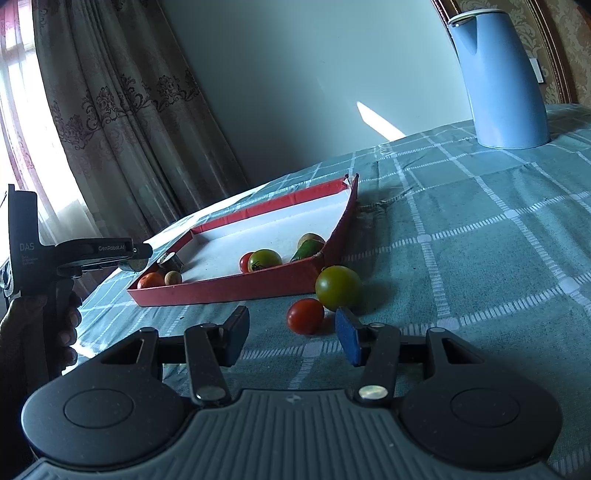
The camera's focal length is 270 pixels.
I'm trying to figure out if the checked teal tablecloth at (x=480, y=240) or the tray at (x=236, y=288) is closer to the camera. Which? The checked teal tablecloth
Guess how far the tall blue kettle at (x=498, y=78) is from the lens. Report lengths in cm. 26.5 cm
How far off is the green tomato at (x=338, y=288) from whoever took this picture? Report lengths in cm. 18.6 cm
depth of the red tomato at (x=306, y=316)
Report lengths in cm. 18.6 cm
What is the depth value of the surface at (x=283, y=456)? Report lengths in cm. 3.9 cm
